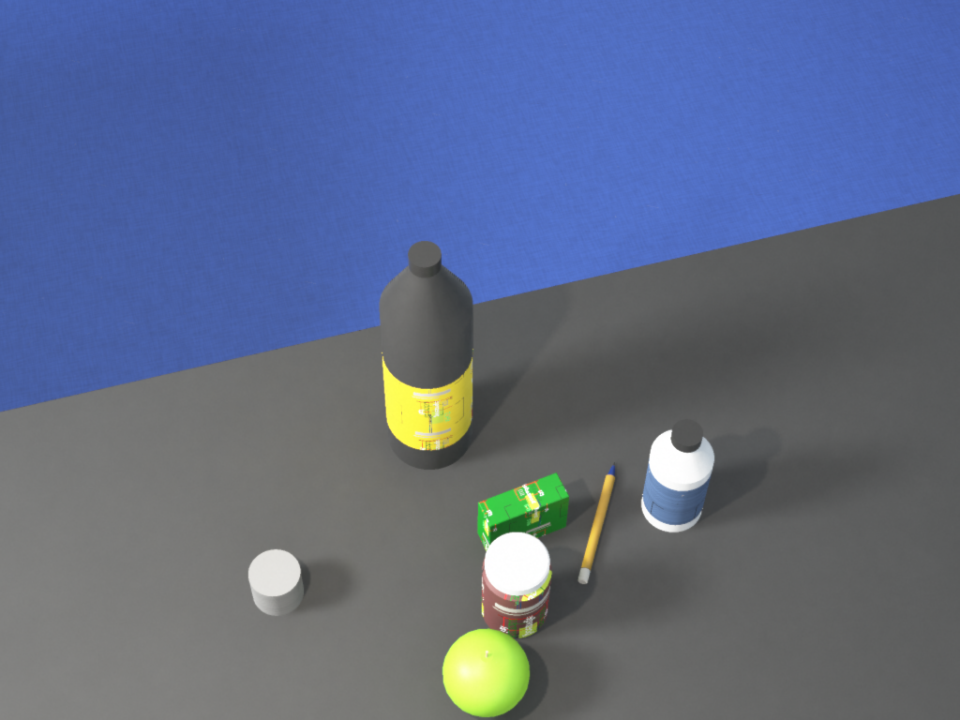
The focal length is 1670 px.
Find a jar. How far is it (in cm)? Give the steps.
Position in the image: (516, 584)
Opposite edges: (481, 584), (549, 586)
Size in the image = √((549 − 481)² + (586 − 584)²) = 68 px
True size ≈ 6.3 cm
Distance from the camera = focal length × true size / size in the image = 1670 × 6.3 / 68 = 154.7 cm
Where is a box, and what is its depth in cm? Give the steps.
Position in the image: (524, 510)
Opposite edges: (477, 531), (568, 497)
Size in the image = √((568 − 477)² + (531 − 497)²) = 97 px
True size ≈ 9.9 cm
Distance from the camera = focal length × true size / size in the image = 1670 × 9.9 / 97 = 170.4 cm
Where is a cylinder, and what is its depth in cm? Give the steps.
Position in the image: (276, 582)
Opposite edges: (269, 550), (282, 614)
Size in the image = √((282 − 269)² + (614 − 550)²) = 65 px
True size ≈ 6.4 cm
Distance from the camera = focal length × true size / size in the image = 1670 × 6.4 / 65 = 164.4 cm
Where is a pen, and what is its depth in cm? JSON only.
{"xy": [597, 526], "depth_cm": 168.9}
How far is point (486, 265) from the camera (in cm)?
278.1
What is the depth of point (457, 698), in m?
1.55
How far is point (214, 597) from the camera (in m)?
1.65
